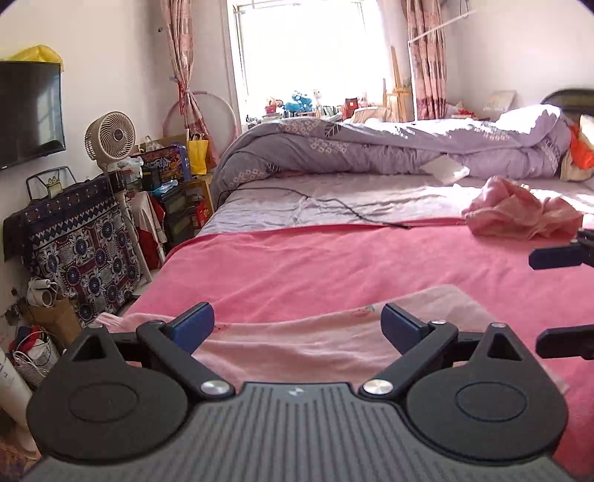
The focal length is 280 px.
Find the real distance, not the image one, between the spot at (x=384, y=184) and the spot at (x=337, y=413). No need to be exact. Tell me briefly.
Approximately 91 centimeters.
Give a pixel on a pink blanket, and its distance along the optical axis in cm.
(x=334, y=267), 40 centimeters
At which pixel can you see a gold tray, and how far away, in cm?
I don't see the gold tray anywhere in the frame.
how far away is the spot at (x=207, y=310) from the camera in this shot
No need to be exact. Answer in a sentence.
It's 13 centimeters away.
